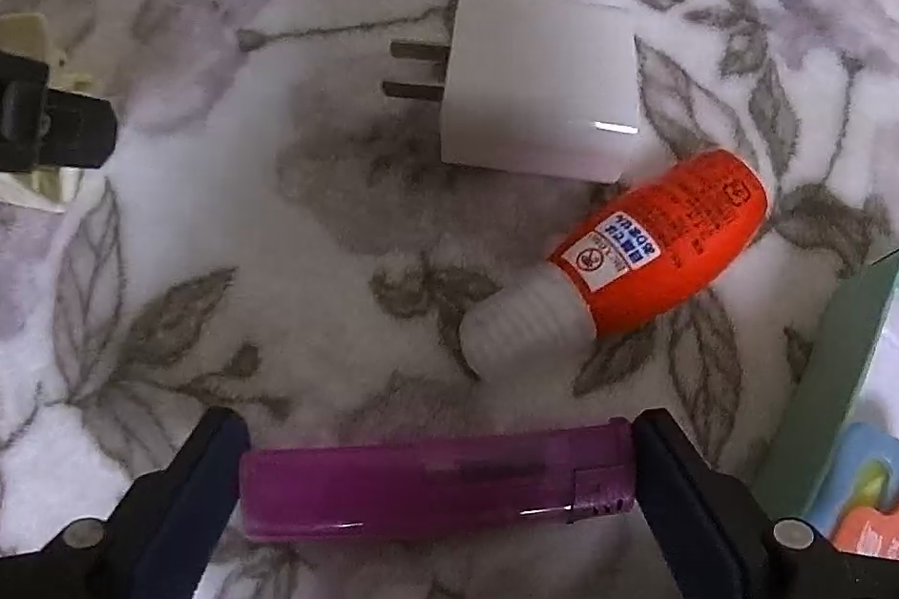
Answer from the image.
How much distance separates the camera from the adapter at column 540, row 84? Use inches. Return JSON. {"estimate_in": 5}
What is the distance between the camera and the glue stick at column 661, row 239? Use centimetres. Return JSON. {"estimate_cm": 11}
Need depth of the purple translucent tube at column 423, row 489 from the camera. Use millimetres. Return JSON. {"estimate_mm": 103}
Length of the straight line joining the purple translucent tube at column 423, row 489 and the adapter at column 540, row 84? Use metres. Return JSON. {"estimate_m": 0.08}
